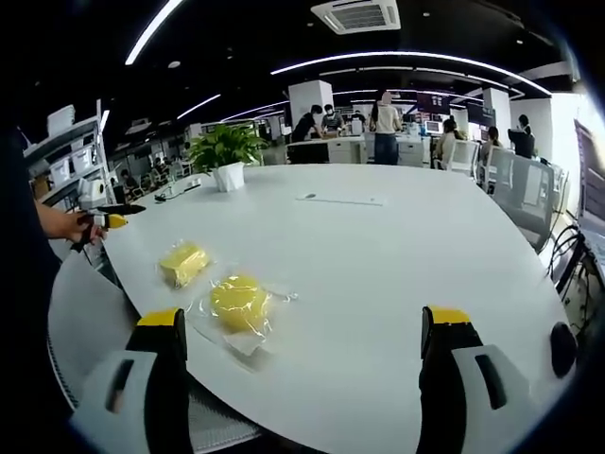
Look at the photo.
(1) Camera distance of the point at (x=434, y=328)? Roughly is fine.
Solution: around 69mm
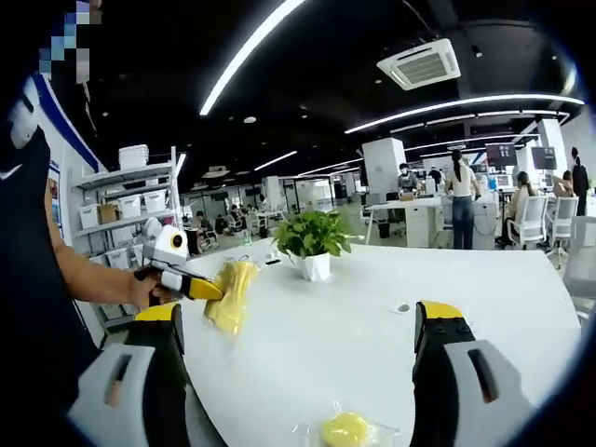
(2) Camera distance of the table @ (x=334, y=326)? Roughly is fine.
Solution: around 519mm
